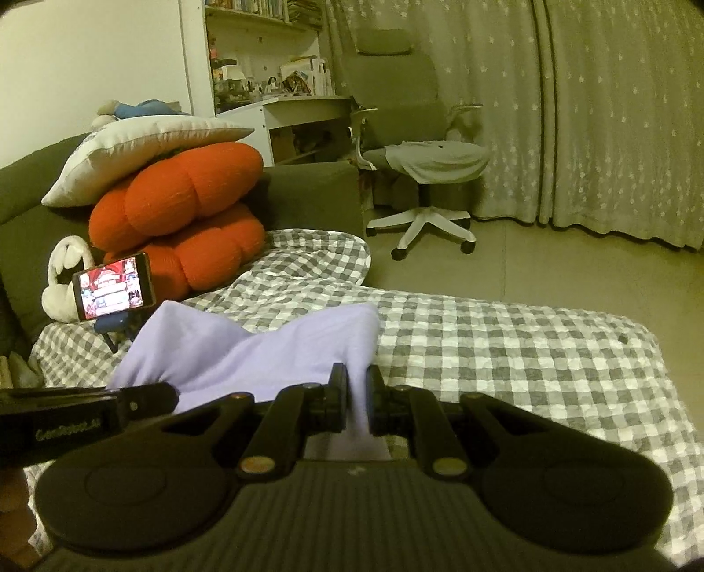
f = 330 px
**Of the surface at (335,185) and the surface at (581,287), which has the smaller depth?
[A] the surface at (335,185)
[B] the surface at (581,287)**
A

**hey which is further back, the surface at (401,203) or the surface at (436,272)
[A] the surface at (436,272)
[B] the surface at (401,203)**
B

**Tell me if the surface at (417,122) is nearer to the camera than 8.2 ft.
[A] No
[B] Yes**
B

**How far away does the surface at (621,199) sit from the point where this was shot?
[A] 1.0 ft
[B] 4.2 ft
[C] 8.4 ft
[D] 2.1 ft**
B

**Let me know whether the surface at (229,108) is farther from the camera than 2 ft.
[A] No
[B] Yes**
B

